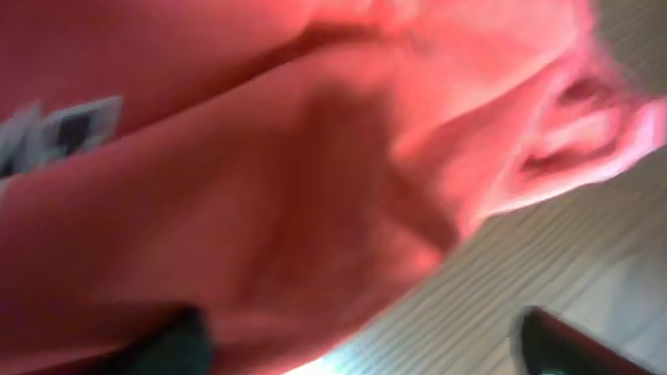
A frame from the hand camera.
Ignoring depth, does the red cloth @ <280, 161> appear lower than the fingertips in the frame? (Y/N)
N.
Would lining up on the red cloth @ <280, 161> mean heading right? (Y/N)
N
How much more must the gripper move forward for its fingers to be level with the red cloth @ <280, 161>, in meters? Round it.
Roughly 0.03 m ahead of the tips.
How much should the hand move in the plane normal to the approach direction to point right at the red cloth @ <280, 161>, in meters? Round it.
Move 0.02 m left and 0.03 m up.
